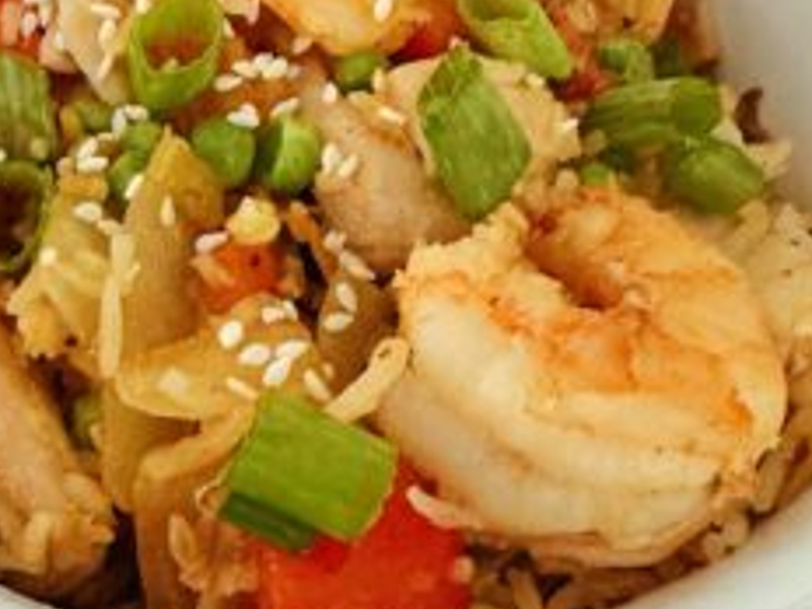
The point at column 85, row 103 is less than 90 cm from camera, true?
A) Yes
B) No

A

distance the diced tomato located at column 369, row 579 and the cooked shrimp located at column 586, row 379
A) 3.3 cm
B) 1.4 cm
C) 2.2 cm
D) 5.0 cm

A

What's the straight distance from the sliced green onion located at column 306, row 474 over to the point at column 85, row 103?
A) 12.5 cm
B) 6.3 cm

B

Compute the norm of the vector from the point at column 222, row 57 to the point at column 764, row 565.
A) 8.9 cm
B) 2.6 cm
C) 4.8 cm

A

